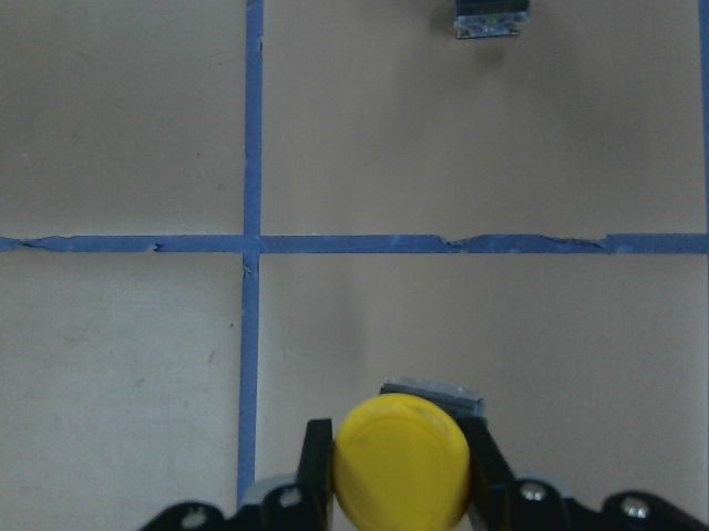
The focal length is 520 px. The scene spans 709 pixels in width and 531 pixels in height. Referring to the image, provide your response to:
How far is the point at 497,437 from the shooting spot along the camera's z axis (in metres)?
0.26

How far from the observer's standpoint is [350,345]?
0.28 meters

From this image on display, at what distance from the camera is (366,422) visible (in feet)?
0.46

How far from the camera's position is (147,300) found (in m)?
0.30

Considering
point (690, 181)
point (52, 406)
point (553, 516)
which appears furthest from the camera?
point (52, 406)

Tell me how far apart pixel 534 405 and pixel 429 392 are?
99 millimetres

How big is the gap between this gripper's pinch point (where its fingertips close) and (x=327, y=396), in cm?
12.3

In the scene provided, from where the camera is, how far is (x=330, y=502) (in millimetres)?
136

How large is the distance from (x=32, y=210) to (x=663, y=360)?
0.36 meters

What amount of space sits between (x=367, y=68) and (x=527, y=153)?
3.84 inches

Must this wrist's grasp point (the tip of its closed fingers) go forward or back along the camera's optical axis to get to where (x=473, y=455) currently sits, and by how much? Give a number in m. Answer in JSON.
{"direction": "back", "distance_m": 0.023}

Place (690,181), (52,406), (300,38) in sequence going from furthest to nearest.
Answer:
(52,406) > (300,38) > (690,181)

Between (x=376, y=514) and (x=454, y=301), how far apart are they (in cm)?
14.9

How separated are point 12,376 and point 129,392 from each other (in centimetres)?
8.0

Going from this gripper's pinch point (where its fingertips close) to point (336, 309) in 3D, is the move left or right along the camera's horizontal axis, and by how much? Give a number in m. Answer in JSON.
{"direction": "left", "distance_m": 0.023}

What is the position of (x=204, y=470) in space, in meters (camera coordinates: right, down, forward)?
(-0.086, 0.116, 0.291)

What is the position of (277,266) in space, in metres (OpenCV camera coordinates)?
(-0.044, 0.000, 0.287)

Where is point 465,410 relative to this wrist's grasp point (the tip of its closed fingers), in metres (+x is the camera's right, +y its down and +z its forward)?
(0.026, -0.008, 0.016)

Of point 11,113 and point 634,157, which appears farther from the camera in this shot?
point 11,113

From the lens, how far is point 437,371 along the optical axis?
27.0 centimetres

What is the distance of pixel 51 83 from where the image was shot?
315 mm

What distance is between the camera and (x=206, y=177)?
0.29 metres

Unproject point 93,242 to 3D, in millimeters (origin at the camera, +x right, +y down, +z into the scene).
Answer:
(-157, -14, 307)

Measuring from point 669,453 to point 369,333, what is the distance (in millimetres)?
157

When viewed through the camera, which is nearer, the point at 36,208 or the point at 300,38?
the point at 300,38

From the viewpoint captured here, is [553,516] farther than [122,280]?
No

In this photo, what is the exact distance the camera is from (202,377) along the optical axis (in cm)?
29.3
